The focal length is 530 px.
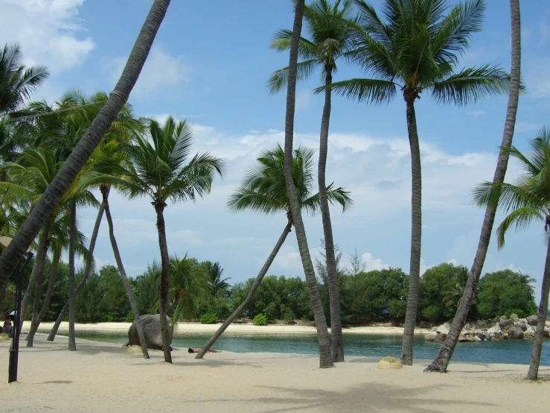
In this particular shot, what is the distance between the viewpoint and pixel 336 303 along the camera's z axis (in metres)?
16.8

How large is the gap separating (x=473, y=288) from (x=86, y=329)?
46191 millimetres

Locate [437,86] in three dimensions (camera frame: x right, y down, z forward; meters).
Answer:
(4.78, -3.50, 15.54)

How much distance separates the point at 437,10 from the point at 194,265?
53.8 feet

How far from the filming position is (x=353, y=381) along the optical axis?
11.4m

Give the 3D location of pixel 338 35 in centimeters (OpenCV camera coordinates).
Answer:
(212, -572, 1773)

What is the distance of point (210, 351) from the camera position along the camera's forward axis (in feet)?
72.6

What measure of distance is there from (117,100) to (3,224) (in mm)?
20810

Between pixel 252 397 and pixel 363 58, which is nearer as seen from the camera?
pixel 252 397

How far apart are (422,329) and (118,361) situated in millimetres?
48773

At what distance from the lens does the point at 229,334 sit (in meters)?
53.0

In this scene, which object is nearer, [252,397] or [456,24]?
[252,397]

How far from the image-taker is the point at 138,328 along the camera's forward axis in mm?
17734

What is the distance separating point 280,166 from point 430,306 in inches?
1782

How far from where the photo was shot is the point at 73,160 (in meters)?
6.80

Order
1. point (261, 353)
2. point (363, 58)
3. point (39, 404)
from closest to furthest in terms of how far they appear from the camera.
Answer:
point (39, 404)
point (363, 58)
point (261, 353)

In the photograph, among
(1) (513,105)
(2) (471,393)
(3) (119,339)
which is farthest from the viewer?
(3) (119,339)

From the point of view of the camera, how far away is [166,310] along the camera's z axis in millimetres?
15930

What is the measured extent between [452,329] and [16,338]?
10139mm

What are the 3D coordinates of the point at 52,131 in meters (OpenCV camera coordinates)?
(-8.59, -2.89, 20.45)

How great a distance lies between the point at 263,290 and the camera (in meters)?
62.6

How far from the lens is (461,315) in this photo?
13328 millimetres

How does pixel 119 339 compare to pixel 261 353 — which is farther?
pixel 119 339
